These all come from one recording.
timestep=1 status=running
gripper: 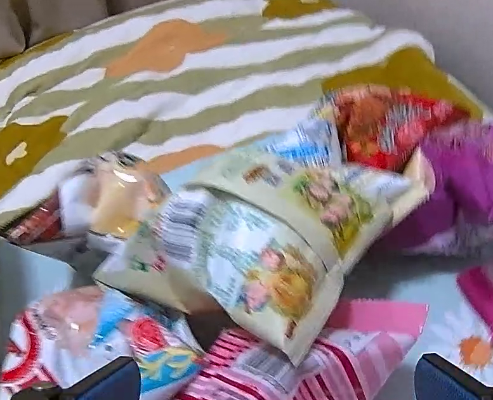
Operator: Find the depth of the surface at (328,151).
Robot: Approximately 27.8 centimeters.
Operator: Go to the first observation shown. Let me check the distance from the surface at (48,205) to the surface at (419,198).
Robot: Approximately 21.4 centimeters.
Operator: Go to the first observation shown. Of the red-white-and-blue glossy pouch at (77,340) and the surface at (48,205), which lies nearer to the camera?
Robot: The red-white-and-blue glossy pouch at (77,340).
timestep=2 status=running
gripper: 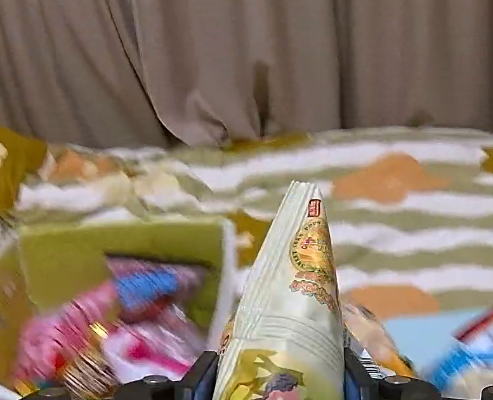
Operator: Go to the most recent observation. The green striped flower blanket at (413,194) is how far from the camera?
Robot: Approximately 103.5 centimeters.
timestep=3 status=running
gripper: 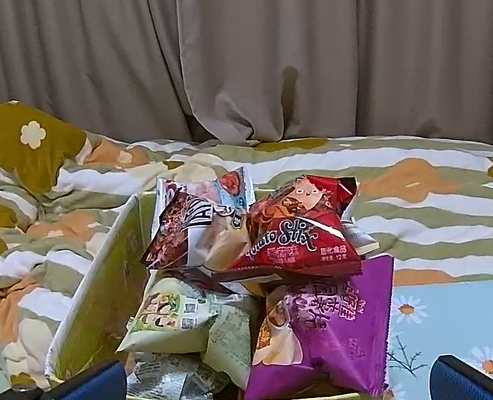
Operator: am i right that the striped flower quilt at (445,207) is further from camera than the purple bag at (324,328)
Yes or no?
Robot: Yes.
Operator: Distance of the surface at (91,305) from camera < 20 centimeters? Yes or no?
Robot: No.
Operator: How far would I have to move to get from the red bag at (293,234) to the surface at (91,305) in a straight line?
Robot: Approximately 19.5 centimeters.
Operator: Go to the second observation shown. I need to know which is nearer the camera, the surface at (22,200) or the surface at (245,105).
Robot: The surface at (22,200).
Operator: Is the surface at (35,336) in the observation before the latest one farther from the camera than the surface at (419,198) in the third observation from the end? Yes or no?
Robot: Yes.
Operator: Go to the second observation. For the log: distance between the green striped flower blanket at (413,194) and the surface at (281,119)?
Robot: Approximately 58.7 centimeters.
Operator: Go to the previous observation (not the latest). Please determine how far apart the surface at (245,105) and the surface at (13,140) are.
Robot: Approximately 70.5 centimeters.
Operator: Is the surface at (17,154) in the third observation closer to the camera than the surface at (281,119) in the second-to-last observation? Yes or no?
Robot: Yes.
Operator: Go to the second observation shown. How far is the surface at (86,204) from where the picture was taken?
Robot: Approximately 116.5 centimeters.
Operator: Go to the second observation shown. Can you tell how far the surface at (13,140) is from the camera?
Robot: Approximately 120.2 centimeters.
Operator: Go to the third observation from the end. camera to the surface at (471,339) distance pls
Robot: Approximately 25.7 centimeters.
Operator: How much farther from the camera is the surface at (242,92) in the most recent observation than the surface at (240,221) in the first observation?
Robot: 130.8 centimeters.
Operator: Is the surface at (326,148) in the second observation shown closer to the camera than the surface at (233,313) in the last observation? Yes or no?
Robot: No.
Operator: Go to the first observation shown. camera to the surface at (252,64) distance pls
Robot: Approximately 91.1 centimeters.
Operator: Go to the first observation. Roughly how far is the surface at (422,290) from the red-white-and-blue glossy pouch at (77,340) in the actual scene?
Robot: Approximately 21.1 centimeters.
